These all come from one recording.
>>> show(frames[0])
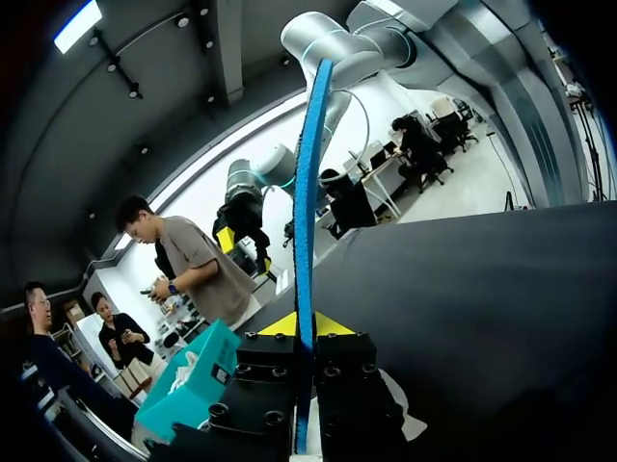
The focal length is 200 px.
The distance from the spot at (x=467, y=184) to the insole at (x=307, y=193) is two hundred seventy-nine centimetres.
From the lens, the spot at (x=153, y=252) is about two hundred seventy centimetres away.
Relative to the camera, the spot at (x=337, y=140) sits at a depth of three hundred thirty-two centimetres.
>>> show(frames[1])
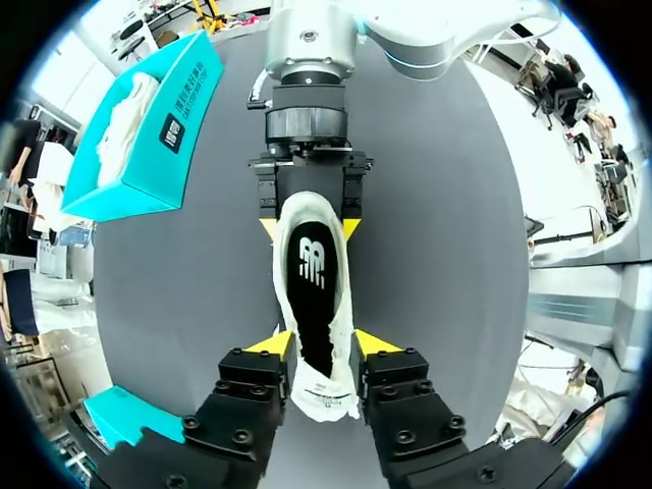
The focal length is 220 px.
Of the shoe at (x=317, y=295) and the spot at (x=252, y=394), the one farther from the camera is the shoe at (x=317, y=295).
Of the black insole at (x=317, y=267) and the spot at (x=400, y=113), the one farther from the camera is the spot at (x=400, y=113).
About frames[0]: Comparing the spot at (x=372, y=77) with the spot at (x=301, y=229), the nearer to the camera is the spot at (x=301, y=229).
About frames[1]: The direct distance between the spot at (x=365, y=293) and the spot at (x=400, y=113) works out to thirty-two centimetres.
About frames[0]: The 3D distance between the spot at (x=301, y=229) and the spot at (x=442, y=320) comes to twenty-seven centimetres.
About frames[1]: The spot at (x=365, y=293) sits twenty-nine centimetres from the camera.
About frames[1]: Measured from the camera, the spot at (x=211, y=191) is thirty centimetres away.
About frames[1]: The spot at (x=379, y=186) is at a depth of thirty centimetres.
